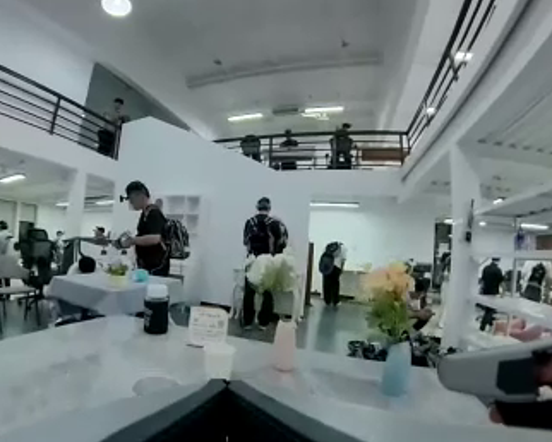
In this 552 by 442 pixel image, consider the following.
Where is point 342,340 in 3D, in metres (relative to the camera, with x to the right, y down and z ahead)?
(0.857, 1.452, 3.029)

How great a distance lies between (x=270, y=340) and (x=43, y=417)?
277.8cm

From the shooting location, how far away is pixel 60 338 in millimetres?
534

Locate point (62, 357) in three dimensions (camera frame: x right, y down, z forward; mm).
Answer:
(-504, 322, 437)

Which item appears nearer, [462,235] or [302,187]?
[462,235]

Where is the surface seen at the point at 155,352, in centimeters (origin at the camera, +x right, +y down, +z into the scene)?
(-31.6, 35.0, 58.6)

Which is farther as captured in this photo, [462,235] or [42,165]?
[42,165]

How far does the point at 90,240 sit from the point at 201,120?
4.883m

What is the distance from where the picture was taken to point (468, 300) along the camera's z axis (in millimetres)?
2503

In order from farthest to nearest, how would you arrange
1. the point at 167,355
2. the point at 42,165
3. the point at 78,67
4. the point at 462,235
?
the point at 78,67 > the point at 42,165 > the point at 462,235 > the point at 167,355

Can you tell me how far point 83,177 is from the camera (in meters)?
3.861

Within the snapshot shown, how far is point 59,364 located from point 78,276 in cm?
140.5

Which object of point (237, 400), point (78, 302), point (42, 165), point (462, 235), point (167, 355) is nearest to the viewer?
point (237, 400)

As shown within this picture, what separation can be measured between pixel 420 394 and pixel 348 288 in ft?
16.734

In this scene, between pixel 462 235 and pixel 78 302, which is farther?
pixel 462 235

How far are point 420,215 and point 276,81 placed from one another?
4.618 m

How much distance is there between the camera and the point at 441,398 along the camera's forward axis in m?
0.472

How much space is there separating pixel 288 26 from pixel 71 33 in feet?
13.723

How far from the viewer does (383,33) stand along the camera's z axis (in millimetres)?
4868

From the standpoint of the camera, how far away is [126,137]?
4.585 metres

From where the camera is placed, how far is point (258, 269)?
62.2 cm

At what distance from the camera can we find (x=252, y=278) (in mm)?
634

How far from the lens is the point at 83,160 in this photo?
384.6 cm
